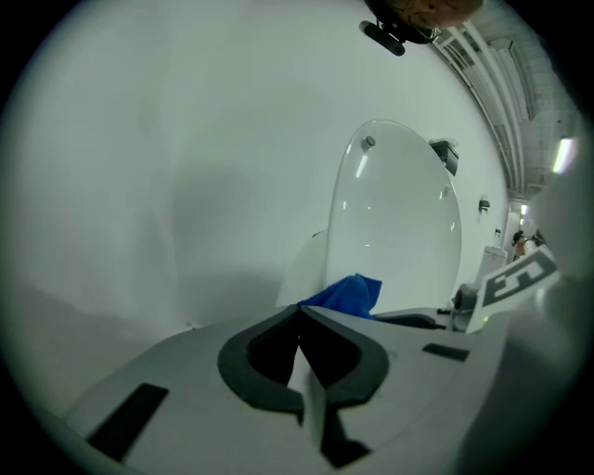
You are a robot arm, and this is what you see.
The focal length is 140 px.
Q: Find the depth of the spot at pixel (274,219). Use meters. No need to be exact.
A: 0.44 m
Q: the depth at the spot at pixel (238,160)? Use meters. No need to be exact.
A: 0.37 m
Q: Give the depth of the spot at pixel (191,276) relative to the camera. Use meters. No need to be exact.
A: 0.43 m
